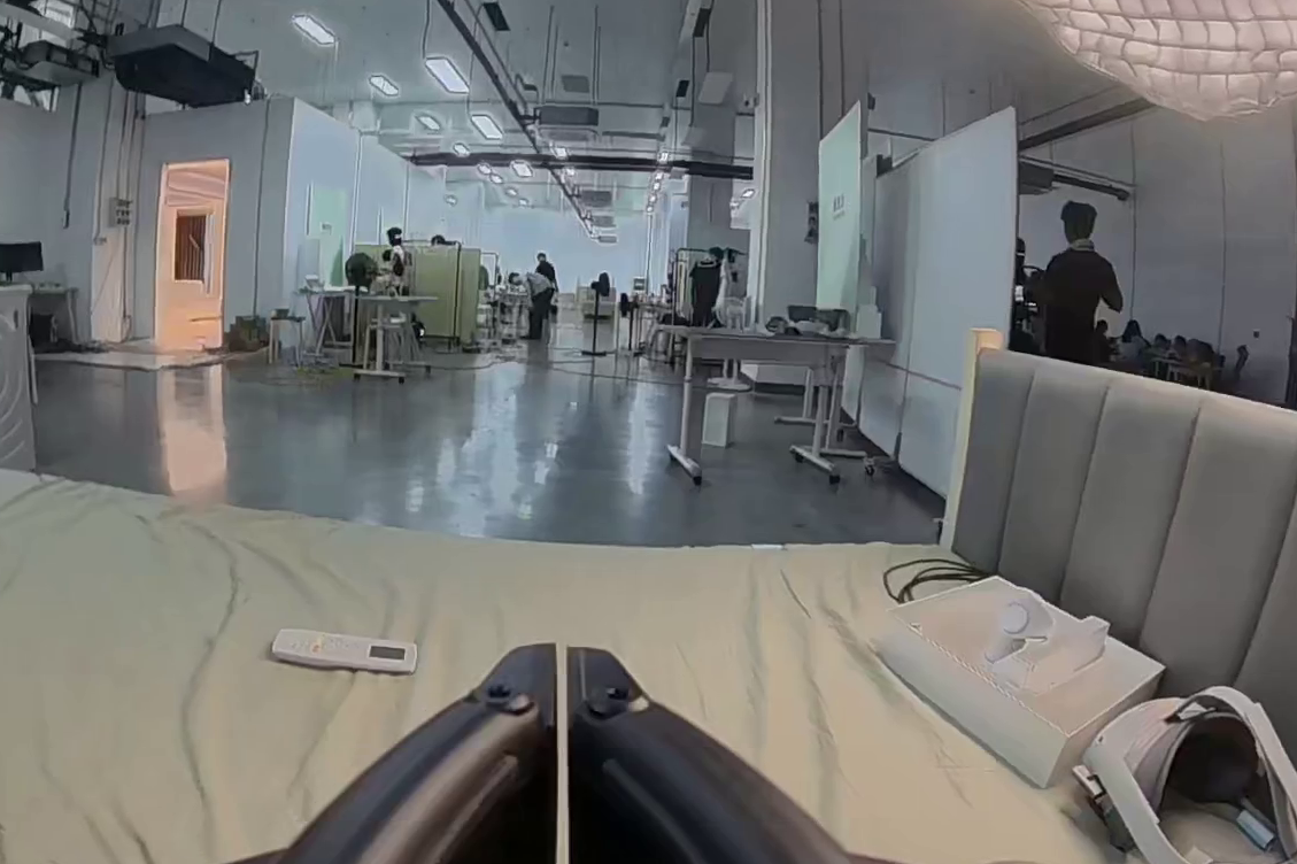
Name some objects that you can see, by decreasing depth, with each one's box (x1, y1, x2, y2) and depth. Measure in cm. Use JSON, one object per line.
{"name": "ceiling air conditioner", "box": [109, 26, 255, 108], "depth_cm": 572.9}
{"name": "grey folding table", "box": [664, 325, 889, 485], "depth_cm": 335.5}
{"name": "white remote control", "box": [271, 630, 418, 674], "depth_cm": 64.5}
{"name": "white open box", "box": [874, 578, 1163, 787], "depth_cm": 43.1}

